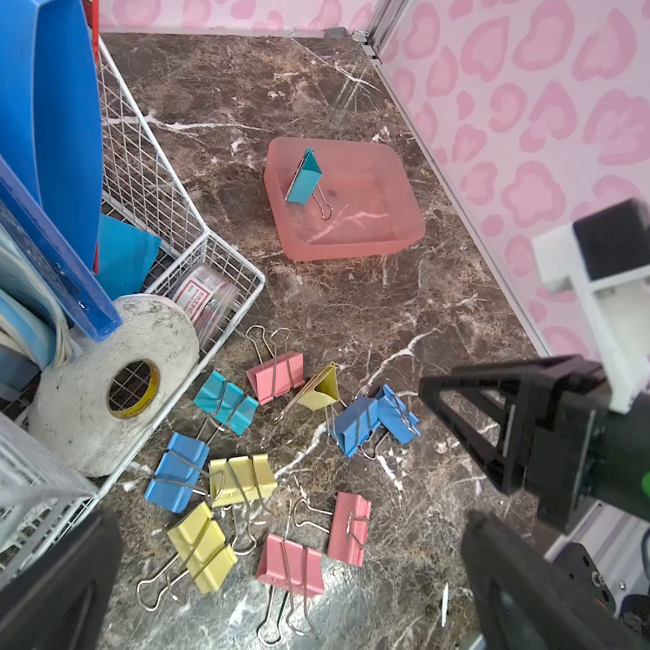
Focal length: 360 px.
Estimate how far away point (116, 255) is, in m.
0.330
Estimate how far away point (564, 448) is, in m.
0.183
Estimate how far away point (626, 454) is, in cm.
17.6
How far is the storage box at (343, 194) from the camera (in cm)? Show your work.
Physical size ≈ 15.2 cm
Edges: (340, 140), (348, 258)
Size in the image = √((348 - 340)² + (258 - 140)²) = 118 px
Depth = focal length × physical size / size in the image = 360 × 15.2 / 118 = 46.4 cm
